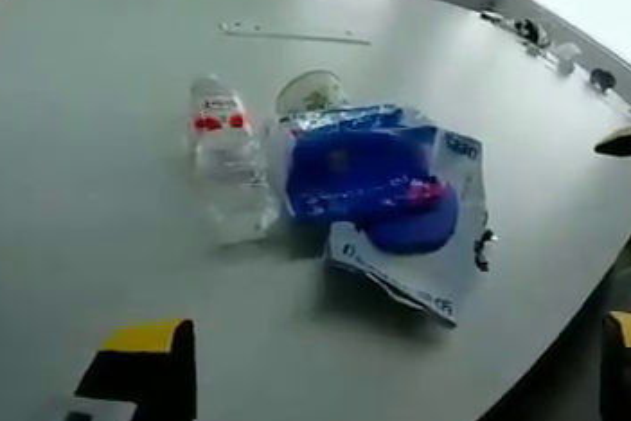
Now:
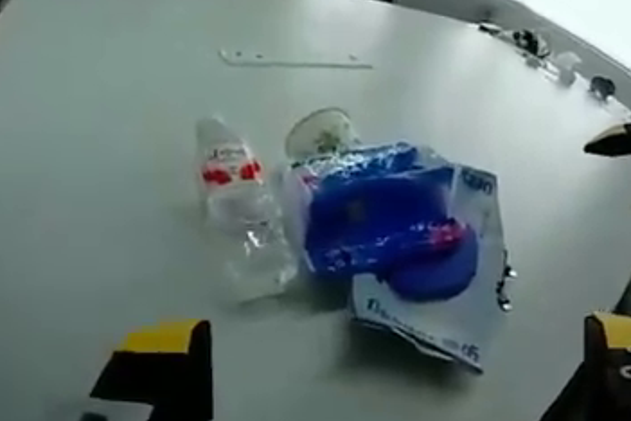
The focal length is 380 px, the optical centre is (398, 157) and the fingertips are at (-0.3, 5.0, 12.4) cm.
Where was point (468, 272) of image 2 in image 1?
[446, 230]
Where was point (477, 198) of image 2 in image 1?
[461, 163]
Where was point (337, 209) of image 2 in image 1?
[318, 157]
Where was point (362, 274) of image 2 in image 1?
[340, 222]
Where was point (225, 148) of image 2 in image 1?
[217, 99]
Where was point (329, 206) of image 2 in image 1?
[311, 153]
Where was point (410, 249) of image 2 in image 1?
[389, 201]
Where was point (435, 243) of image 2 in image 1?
[415, 199]
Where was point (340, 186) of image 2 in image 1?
[324, 135]
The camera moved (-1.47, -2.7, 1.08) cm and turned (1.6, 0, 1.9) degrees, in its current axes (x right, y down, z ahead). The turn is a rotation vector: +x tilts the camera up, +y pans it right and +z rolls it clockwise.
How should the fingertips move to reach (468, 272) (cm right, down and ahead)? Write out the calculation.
Same point in image 1: (446, 230)
Lens distortion: too large to triangulate
Depth by eye: about 30.0 cm
Right of the camera: about 5.8 cm
Down from the camera: about 9.5 cm
From the fingertips = (right, down, depth) - fingertips = (5.8, 9.5, 30.0) - (-0.3, 5.0, 12.4) = (6.1, 4.5, 17.6) cm
Would the fingertips close on that exact spot? no
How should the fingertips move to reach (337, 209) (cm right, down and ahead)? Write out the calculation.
Same point in image 1: (318, 157)
Lens distortion: small
With the camera's turn undone = (318, 157) rotated by (-1.6, 0, -1.9) degrees = (318, 170)
Shift in y = 170 - 209 = -39 px
Pixels from centre = 170 - 157 = 13 px
Depth = (focal length * move down - pixels from centre * move ahead) / shift = (380 * (-2.7) - 13 * 1.08) / (-39) = (-1026 - 14.04) / (-39) = -1040.04 / (-39) = 26.7 cm
Right of the camera = (x - centre x) * depth / focal length = (337 - 398) * 26.7 / 380 = -4.3 cm
Down from the camera = (y - centre y) * depth / focal length = (209 - 157) * 26.7 / 380 = 3.7 cm
From the fingertips = (right, down, depth) - fingertips = (-4.3, 3.7, 26.7) - (-0.3, 5.0, 12.4) = (-4.0, -1.3, 14.3) cm
Would the fingertips close on that exact spot? no
